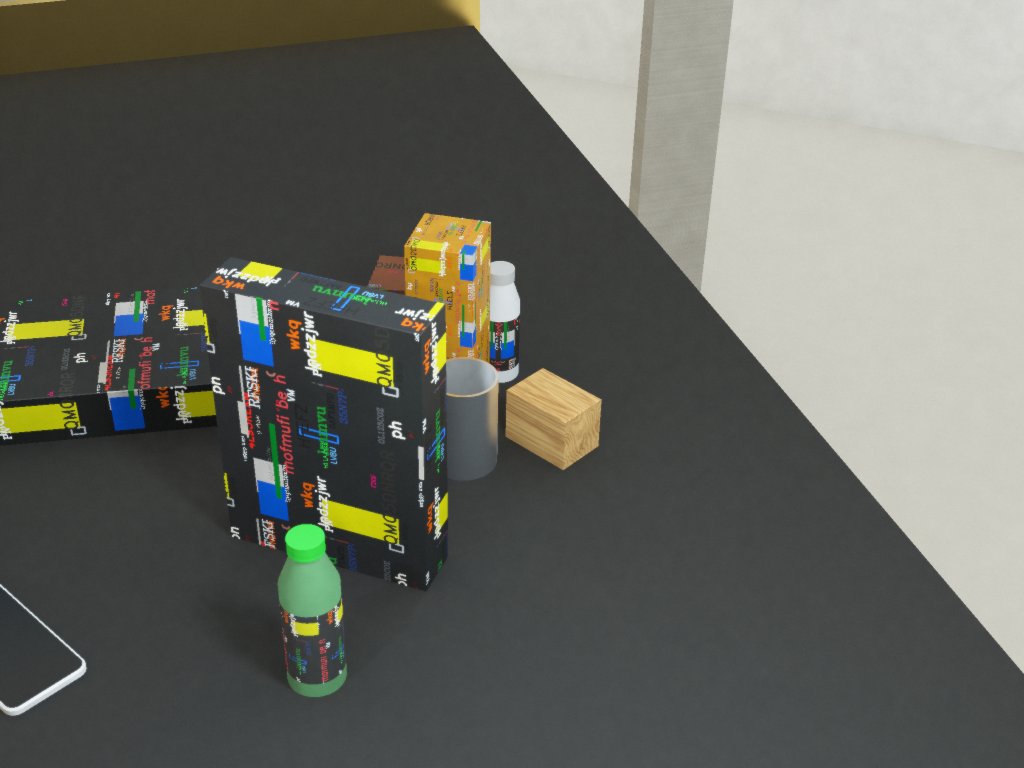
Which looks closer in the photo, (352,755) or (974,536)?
(352,755)

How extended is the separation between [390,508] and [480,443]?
176 mm

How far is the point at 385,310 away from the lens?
1.12m

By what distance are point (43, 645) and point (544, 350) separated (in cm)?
64.0

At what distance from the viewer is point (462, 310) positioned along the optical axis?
137.6 centimetres

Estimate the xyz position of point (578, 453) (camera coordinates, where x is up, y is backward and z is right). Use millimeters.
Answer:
(-70, -1402, 67)

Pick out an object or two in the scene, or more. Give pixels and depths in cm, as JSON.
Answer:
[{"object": "bottle", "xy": [311, 615], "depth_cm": 109.1}, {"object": "block", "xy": [553, 418], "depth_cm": 136.8}]

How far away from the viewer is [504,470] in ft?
4.57

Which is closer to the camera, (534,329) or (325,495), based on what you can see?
(325,495)

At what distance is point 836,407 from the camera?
9.843ft

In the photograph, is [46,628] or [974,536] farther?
[974,536]

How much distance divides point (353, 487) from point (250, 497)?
115 mm

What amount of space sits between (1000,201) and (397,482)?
119.43 inches

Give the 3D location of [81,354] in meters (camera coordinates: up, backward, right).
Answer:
(0.031, -1.448, -0.448)

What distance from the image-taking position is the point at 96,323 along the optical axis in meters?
1.50

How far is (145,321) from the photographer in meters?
1.50

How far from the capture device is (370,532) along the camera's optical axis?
48.49 inches

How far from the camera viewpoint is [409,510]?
1199 millimetres
